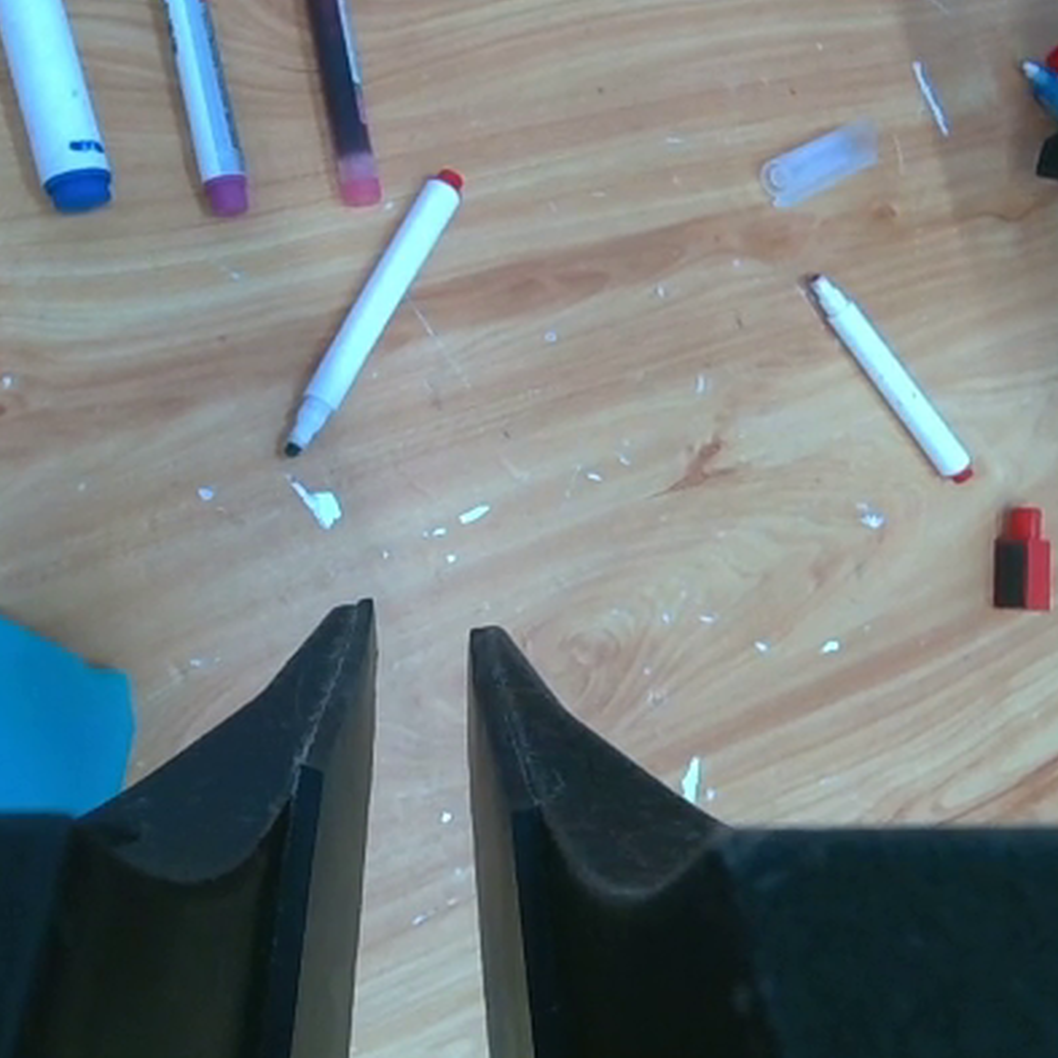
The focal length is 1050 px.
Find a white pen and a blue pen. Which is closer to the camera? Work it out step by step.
White pen: pixel (433, 213), depth ≈ 26.8 cm
Blue pen: pixel (1053, 92), depth ≈ 36.1 cm
Comparison: 26.8 < 36.1
Closer: white pen
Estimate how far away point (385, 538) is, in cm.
26.7
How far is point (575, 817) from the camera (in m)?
0.079
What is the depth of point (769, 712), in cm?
30.9
